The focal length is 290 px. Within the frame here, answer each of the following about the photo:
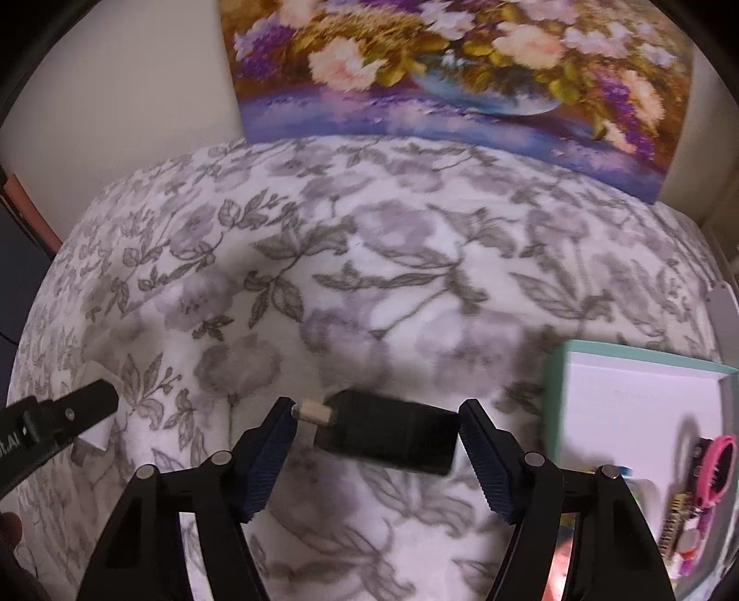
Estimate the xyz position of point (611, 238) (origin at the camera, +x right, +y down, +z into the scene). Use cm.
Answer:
(23.5, -8.6, 19.9)

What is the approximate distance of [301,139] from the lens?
293 mm

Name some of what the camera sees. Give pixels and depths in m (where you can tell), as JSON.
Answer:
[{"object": "open teal-edged box", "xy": [646, 360]}, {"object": "pink hairbrush", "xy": [716, 467]}, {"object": "flower painting", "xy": [462, 69]}, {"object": "black plug adapter", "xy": [392, 432], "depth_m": 0.100}]

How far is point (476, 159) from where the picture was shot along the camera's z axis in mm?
251

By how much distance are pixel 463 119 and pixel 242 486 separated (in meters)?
0.355

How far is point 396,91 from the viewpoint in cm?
23.3

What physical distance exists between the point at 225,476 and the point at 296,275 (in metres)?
0.154

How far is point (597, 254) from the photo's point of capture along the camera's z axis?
192mm

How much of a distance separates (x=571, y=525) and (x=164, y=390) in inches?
10.66

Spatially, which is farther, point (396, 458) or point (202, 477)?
point (396, 458)

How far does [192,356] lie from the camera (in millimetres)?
176

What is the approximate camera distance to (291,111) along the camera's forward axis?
10.47 inches

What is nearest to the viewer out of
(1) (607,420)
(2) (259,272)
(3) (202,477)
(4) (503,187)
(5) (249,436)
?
(3) (202,477)

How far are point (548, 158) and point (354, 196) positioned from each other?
0.241 metres

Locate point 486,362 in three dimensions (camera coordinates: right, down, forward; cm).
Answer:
(6.7, 2.2, 16.0)

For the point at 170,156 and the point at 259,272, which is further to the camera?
the point at 170,156

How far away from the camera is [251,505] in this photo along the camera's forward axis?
0.064m

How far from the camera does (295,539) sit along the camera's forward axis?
0.404 feet
